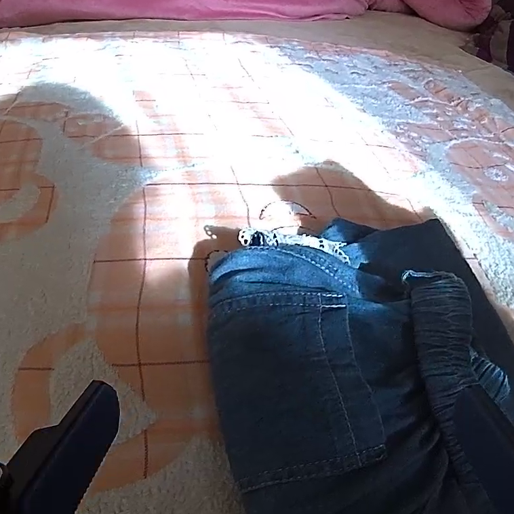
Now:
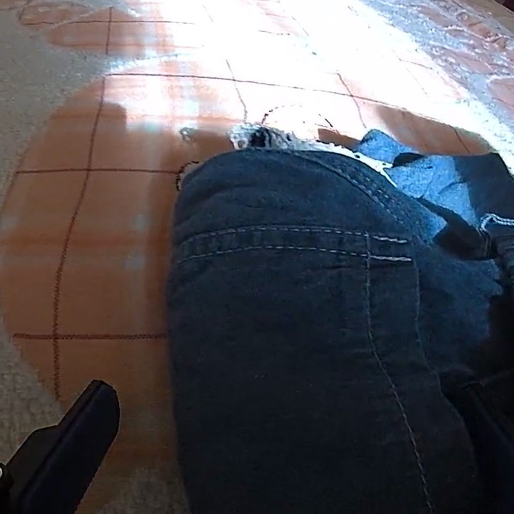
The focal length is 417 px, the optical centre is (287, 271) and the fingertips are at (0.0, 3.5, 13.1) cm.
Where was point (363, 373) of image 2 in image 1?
[320, 371]
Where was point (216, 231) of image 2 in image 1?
[235, 298]
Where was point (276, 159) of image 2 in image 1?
[266, 253]
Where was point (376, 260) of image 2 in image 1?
[324, 308]
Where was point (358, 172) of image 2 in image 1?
[316, 256]
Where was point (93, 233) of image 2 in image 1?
[155, 302]
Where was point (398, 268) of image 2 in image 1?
[336, 311]
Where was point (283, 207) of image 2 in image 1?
[271, 281]
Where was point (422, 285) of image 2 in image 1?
[350, 320]
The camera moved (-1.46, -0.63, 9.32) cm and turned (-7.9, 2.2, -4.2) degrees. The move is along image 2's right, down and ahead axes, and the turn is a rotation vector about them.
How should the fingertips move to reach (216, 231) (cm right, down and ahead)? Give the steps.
Match in image 1: (235, 298)
Lens distortion: small
Corrected for the turn = (235, 298) rotated by (7.9, -2.2, 4.2) degrees = (219, 236)
Parallax in y = 236 - 231 = 5 px, too small to triangulate
Estimated depth ~ 11.8 cm
Right of the camera = (x - centre x) * depth / focal length = (216 - 287) * 11.8 / 417 = -2.0 cm
Down from the camera = (y - centre y) * depth / focal length = (231 - 271) * 11.8 / 417 = -1.1 cm
Offset = (right, down, depth) - fingertips = (-2.0, -1.1, 11.8) - (0.0, 3.5, 13.1) = (-2.0, -4.6, -1.3) cm
Is that point where the fingertips would close? no
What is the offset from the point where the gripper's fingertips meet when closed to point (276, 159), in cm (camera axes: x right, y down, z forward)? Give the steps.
Match in image 1: (266, 253)
Lens distortion: too large to triangulate
Estimated depth ~ 12.7 cm
Right of the camera = (x - centre x) * depth / focal length = (276 - 287) * 12.7 / 417 = -0.3 cm
Down from the camera = (y - centre y) * depth / focal length = (159 - 271) * 12.7 / 417 = -3.4 cm
Offset = (right, down, depth) - fingertips = (-0.3, -3.4, 12.7) - (0.0, 3.5, 13.1) = (-0.3, -6.9, -0.4) cm
Is that point where the fingertips would close? no
